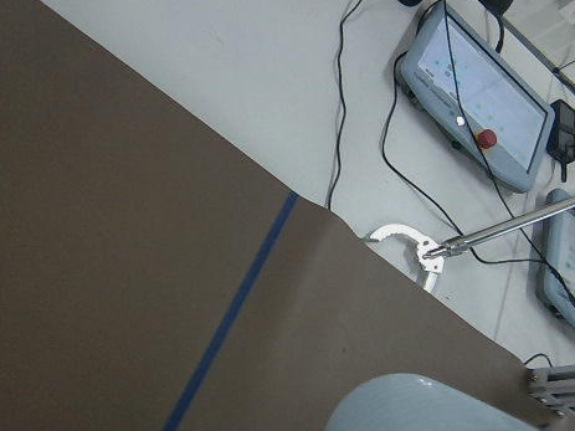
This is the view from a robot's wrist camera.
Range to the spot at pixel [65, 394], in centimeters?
41.3 cm.

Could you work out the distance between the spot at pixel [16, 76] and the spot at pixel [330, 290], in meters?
0.335 m.

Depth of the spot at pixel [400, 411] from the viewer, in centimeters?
17.2 cm.

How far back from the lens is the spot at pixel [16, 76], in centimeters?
47.4 cm.

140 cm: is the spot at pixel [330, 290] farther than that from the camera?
No.

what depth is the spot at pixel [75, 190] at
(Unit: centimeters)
46.7 cm.

